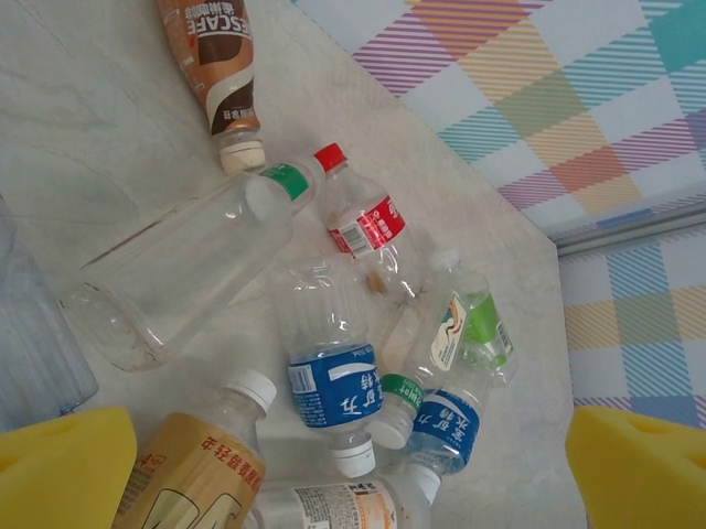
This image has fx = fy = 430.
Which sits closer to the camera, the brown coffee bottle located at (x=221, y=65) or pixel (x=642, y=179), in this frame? The brown coffee bottle located at (x=221, y=65).
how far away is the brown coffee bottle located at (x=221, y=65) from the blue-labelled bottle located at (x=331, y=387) About 9.2 inches.
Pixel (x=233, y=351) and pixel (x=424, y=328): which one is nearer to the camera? Pixel (x=233, y=351).
